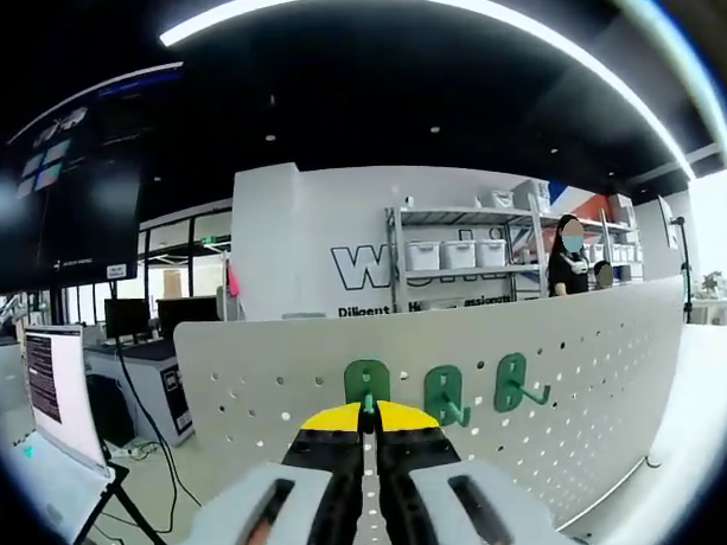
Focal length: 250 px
Input: What distance separates the pegboard @ (458, 359) from the camera? If it isn't there, say "missing".
Output: about 0.14m
Input: From the camera, how far is the point at (367, 235)?
Output: about 2.71m
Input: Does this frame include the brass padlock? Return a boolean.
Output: false
